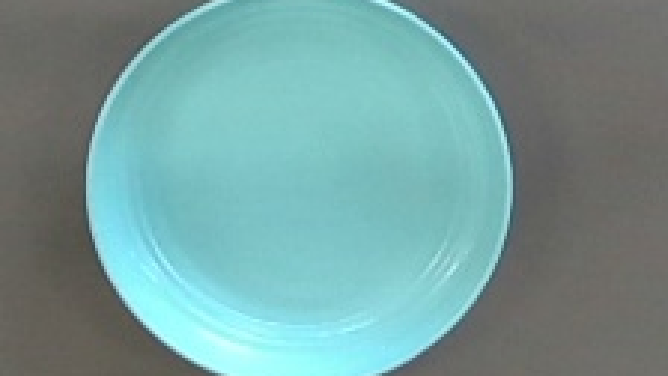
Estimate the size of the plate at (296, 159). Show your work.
Actual size ≈ 19.8 cm
Edge pixels: (153, 332), (446, 39)
Apparent size = √((446 − 153)² + (332 − 39)²) = 414 px
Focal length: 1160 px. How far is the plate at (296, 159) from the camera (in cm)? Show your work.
Depth = focal length × actual size / apparent size = 1160 × 19.8 / 414 = 55.5 cm
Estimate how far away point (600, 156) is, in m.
0.561
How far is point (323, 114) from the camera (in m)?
0.553
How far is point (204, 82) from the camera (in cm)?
55.0
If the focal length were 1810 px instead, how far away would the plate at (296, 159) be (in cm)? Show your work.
Depth = focal length × actual size / apparent size = 1810 × 19.8 / 414 = 86.6 cm
